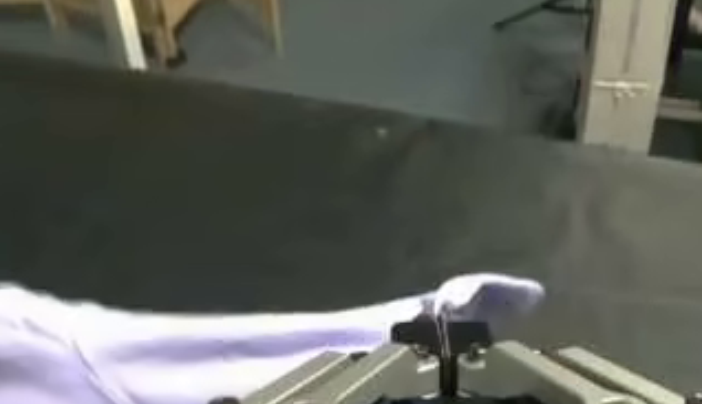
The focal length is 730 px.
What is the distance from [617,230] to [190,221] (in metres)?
0.24

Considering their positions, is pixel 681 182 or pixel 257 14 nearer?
pixel 681 182

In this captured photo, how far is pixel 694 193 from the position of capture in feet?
1.37

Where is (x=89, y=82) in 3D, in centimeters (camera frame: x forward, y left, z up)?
(55.4, 19.5, 9.0)

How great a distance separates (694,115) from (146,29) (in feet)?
5.04

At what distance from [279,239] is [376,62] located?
1833mm

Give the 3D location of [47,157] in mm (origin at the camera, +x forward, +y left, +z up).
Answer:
(483, 195, 29)

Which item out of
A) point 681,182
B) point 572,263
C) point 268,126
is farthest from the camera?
point 268,126

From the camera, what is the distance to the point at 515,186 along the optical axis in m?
0.43

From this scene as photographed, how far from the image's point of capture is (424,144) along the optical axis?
0.47 m

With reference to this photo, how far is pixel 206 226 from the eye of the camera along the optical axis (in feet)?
1.39

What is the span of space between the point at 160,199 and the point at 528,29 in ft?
6.76

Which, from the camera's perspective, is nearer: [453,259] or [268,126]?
[453,259]

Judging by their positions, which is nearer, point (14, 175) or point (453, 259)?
point (453, 259)

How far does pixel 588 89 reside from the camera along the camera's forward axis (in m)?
1.23

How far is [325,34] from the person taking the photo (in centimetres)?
234.9

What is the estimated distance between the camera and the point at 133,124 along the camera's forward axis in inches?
20.00

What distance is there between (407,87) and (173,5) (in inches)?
29.51

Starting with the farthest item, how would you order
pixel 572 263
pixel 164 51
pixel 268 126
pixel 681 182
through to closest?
pixel 164 51 > pixel 268 126 > pixel 681 182 > pixel 572 263

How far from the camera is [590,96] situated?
1.17 meters

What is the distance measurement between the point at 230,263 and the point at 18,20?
2.32 m

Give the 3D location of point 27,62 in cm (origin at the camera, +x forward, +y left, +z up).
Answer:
(58.3, 25.3, 11.0)

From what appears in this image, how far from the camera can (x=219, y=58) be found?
226.0cm
